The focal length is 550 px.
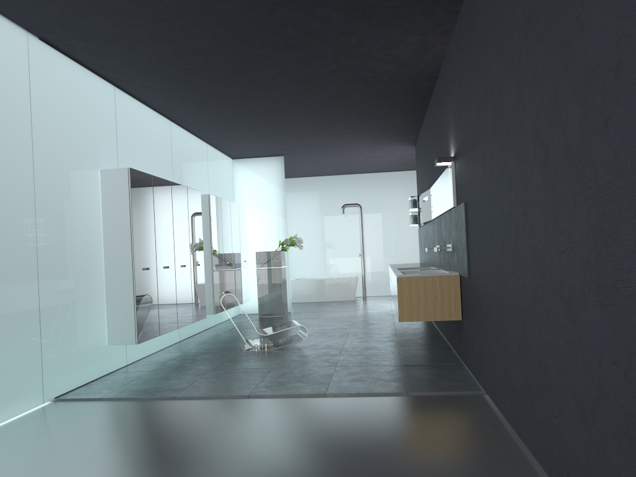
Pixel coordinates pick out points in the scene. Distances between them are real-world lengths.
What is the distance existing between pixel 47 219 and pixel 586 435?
17.5ft

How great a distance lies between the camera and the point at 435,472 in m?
3.45

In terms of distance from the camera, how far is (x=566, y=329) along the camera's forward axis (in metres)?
2.81

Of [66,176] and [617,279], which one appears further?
[66,176]

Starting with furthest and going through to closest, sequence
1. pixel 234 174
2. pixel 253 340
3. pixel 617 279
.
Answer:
pixel 234 174, pixel 253 340, pixel 617 279

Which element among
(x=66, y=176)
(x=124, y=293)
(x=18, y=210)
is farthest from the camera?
(x=124, y=293)

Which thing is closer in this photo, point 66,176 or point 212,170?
point 66,176

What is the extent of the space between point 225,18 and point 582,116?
411 centimetres

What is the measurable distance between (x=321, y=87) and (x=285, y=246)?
5096 millimetres

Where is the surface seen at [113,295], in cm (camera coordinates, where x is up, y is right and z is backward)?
(-56, -257, -691)

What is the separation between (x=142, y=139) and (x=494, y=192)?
18.7 feet

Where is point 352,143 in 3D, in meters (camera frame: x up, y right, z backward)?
(2.37, 0.76, -12.21)

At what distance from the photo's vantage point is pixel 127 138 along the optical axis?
25.4 feet

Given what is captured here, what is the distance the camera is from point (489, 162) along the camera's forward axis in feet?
14.9

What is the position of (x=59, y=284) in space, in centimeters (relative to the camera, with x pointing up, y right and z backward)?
(-36, -279, -594)

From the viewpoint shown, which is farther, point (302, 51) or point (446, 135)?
point (446, 135)

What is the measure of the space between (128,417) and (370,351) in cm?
360

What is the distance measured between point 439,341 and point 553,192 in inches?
217

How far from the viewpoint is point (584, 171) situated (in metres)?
2.47

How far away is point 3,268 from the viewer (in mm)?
5079

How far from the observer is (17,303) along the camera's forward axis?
5.25 metres

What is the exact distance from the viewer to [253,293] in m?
13.3

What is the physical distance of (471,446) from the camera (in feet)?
12.7
